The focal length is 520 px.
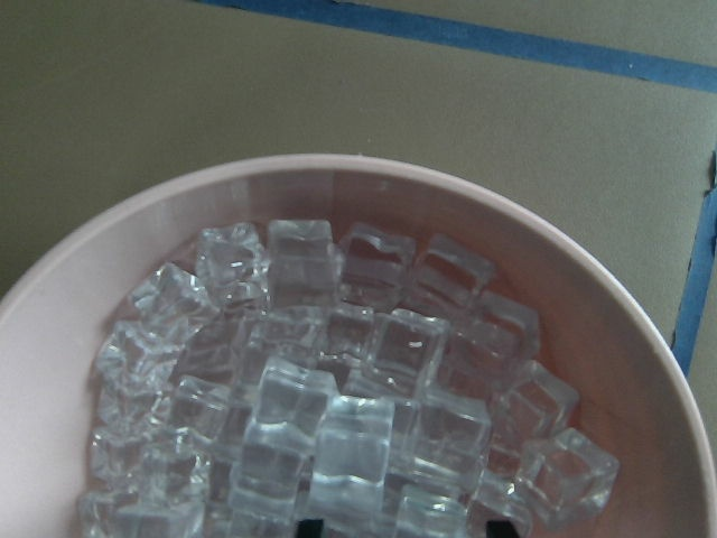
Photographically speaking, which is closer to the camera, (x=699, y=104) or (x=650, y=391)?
(x=650, y=391)

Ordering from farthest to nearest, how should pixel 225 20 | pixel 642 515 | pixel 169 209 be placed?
pixel 225 20, pixel 642 515, pixel 169 209

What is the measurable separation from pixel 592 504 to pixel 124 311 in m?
0.164

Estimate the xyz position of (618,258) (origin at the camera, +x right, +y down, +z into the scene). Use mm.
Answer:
(111, -4, 221)

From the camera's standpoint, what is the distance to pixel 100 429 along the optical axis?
0.591 feet

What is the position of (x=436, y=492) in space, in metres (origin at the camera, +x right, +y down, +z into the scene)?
(0.025, 0.073, 0.167)

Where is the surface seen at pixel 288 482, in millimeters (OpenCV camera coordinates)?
(-24, 71, 170)

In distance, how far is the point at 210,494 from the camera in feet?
0.576

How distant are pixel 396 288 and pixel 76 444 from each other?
122 millimetres

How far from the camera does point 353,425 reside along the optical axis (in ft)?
0.512

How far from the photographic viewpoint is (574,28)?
213 millimetres

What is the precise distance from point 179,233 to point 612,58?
7.31 inches

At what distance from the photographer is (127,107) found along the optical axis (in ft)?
0.709

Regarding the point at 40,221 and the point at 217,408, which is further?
the point at 40,221

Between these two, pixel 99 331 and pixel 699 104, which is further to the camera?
pixel 699 104

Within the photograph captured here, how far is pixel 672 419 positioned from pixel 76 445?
7.25 inches

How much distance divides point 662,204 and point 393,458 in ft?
0.513

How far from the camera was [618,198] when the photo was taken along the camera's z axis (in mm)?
219

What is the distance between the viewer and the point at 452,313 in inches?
6.83

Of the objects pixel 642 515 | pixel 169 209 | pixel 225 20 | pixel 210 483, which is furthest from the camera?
pixel 225 20

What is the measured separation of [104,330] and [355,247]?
0.086 metres

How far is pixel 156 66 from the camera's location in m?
0.215

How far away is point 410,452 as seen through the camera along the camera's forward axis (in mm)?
165
